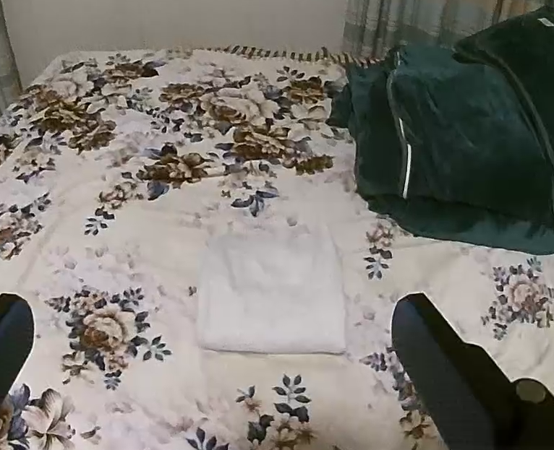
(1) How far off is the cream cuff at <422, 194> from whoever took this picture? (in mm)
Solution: not in the image
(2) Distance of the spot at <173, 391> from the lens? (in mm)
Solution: 682
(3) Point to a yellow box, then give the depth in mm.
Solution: no yellow box visible
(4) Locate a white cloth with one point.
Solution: <270, 292>
